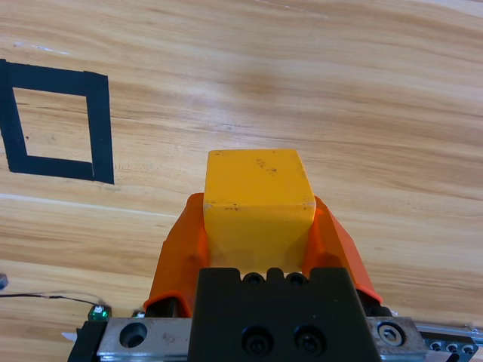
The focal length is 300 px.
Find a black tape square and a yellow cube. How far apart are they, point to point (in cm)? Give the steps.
Black tape square: at (87, 84), depth: about 24.7 cm
Yellow cube: at (259, 204), depth: about 11.8 cm
Difference across the image: about 16.5 cm
Depth difference = 24.7 - 11.8 = 12.9 cm
Straight-line distance = sqrt(difference across the image^2 + depth difference^2) = sqrt(16.5^2 + 12.9^2) = 20.9 cm
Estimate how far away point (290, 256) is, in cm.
13.3
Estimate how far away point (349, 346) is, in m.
0.06
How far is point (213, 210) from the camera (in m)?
0.12
